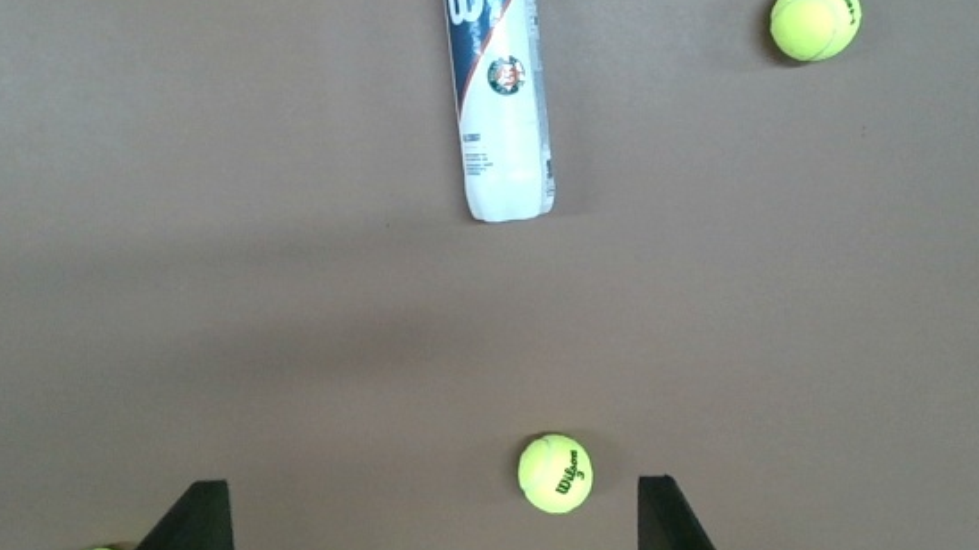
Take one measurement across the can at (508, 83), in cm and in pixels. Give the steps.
Physical span ≈ 7.0 cm
Edge pixels: (454, 89), (541, 81)
Span in the image = √((541 − 454)² + (89 − 81)²) = 87 px
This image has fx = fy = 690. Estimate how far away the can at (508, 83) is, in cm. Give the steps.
Depth = focal length × physical span / span in the image = 690 × 7.0 / 87 = 55.5 cm
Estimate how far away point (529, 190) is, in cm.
55.6
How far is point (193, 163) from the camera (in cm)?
62.0
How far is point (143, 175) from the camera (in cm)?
62.3
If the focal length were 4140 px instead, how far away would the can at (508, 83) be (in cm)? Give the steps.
Depth = focal length × physical span / span in the image = 4140 × 7.0 / 87 = 333.1 cm
